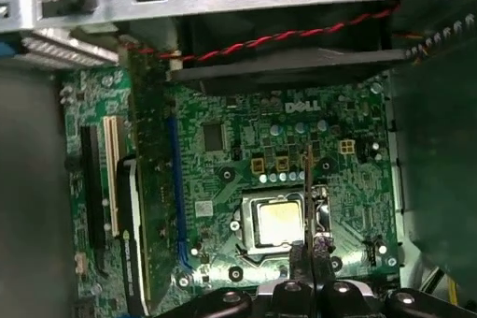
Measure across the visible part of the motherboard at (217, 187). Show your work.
Actual span ≈ 24.2 cm
Edge pixels: (72, 197), (390, 177)
Span in pixels = √((390 − 72)² + (197 − 177)²) = 319 px
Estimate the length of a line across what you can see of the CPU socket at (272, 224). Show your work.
Actual span ≈ 4.7 cm
Edge pixels: (271, 190), (274, 253)
Span in pixels = √((274 − 271)² + (253 − 190)²) = 63 px
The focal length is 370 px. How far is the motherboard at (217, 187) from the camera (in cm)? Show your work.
Distance = focal length × actual span / span in pixels = 370 × 24.2 / 319 = 28.1 cm
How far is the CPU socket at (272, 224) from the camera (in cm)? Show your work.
Distance = focal length × actual span / span in pixels = 370 × 4.7 / 63 = 27.6 cm
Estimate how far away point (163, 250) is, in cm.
23.4
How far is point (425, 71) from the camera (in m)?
0.22
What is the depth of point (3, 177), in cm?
21.6
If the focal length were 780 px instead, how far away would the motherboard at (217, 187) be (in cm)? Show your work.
Distance = focal length × actual span / span in pixels = 780 × 24.2 / 319 = 59.2 cm
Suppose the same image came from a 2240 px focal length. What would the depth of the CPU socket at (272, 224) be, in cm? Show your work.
Distance = focal length × actual span / span in pixels = 2240 × 4.7 / 63 = 167.1 cm
